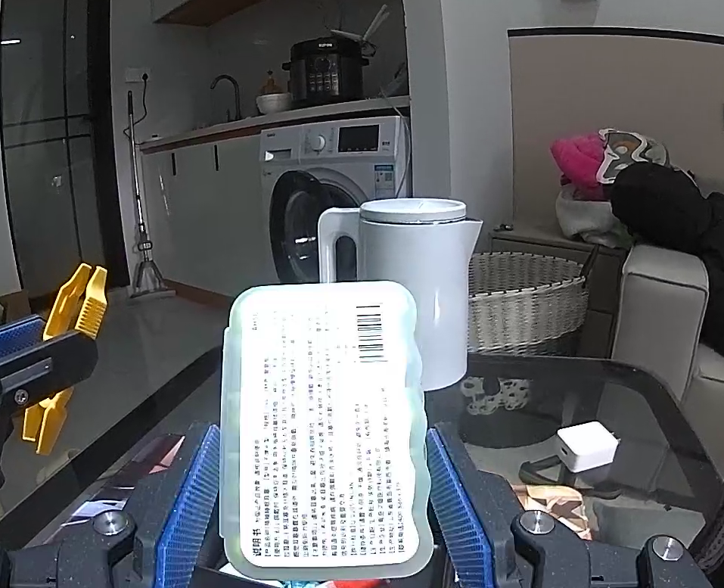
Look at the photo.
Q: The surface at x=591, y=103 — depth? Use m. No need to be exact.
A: 1.4
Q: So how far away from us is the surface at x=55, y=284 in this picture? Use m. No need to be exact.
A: 2.2
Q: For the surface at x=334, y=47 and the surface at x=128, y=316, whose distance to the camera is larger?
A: surface at x=128, y=316
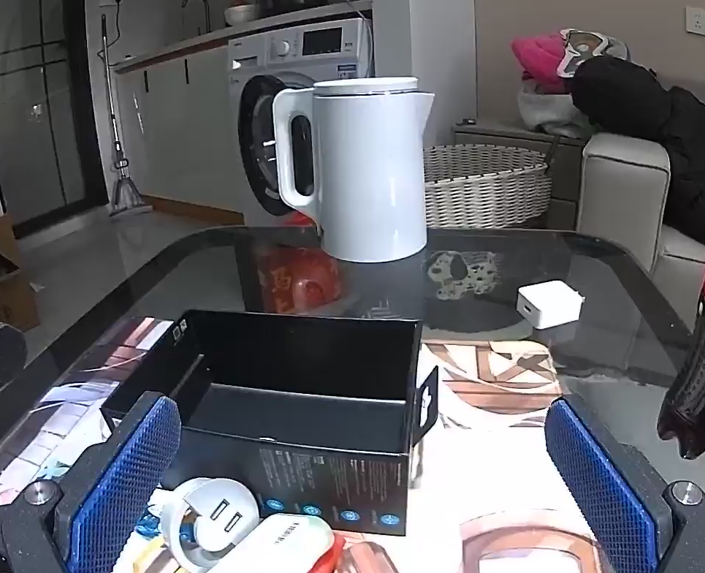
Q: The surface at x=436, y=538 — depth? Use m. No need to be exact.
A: 0.2
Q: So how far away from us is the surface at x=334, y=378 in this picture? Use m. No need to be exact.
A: 0.3
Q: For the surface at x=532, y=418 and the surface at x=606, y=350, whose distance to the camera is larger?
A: surface at x=606, y=350
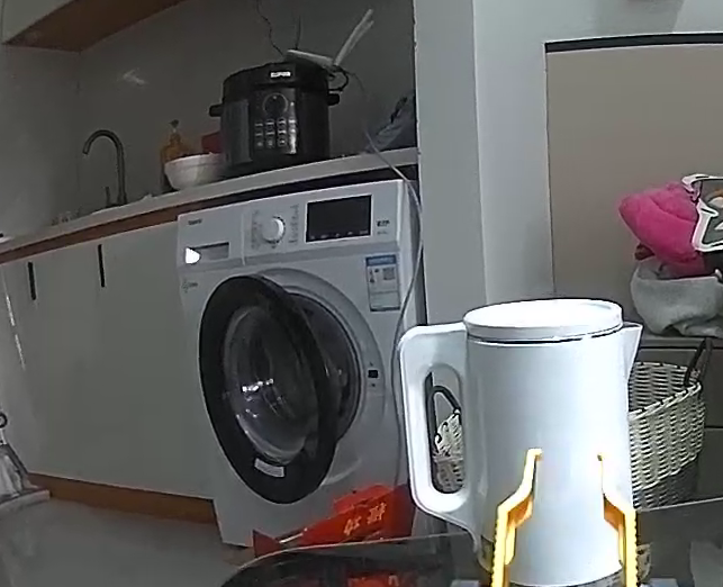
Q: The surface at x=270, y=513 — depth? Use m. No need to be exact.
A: 1.5
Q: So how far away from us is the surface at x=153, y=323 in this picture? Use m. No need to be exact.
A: 1.8
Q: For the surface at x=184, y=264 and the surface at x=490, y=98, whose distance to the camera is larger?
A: surface at x=184, y=264
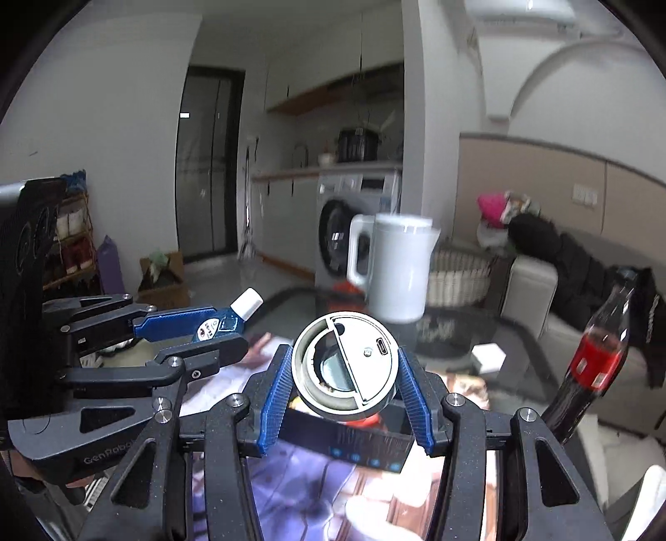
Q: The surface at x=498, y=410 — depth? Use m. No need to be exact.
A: 0.3
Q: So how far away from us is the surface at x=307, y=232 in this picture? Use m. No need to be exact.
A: 2.0
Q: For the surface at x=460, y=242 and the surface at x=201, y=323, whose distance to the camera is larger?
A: surface at x=460, y=242
